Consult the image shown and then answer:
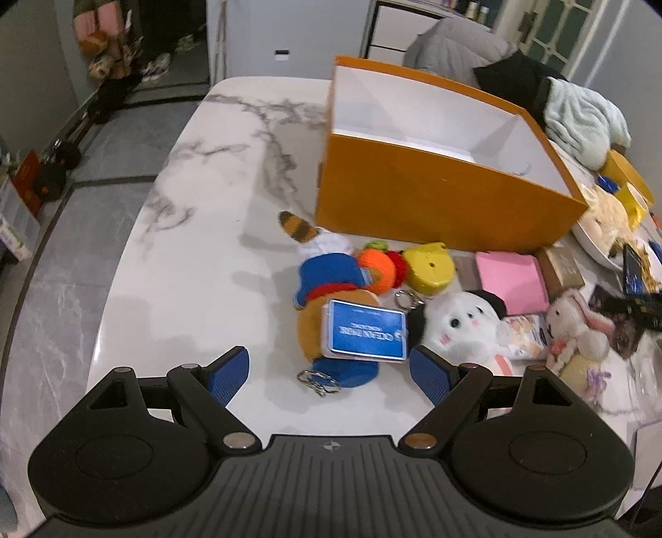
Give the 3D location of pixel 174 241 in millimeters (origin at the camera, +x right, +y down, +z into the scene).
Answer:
(-149, -33, 271)

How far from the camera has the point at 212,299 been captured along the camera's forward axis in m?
0.247

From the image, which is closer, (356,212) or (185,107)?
(356,212)

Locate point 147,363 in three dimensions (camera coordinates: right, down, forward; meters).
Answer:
(-0.146, 0.071, 0.212)

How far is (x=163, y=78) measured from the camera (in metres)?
1.752

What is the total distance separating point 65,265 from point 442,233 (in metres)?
1.399

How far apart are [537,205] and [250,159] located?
31.2cm

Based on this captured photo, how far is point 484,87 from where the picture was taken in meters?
0.667

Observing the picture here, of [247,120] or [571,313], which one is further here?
[247,120]

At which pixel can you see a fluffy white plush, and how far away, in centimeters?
(459, 327), 19.5 centimeters

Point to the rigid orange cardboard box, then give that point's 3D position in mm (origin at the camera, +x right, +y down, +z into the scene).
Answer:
[435,199], at (87, -63, 237)

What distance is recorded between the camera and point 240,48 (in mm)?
1294

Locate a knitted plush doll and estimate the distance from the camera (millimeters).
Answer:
(331, 286), 214 millimeters

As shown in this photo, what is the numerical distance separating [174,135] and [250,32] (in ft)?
2.280

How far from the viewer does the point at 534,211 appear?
23.6 centimetres

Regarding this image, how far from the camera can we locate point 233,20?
3.665ft

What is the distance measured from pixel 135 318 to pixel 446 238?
29.5 centimetres

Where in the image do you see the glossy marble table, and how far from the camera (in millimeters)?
(186, 248), 269 millimeters

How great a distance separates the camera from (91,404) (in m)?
0.062

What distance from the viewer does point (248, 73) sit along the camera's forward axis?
1.439m

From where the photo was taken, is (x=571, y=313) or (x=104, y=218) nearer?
(x=571, y=313)

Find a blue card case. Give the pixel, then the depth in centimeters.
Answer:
[364,333], 18.7 centimeters
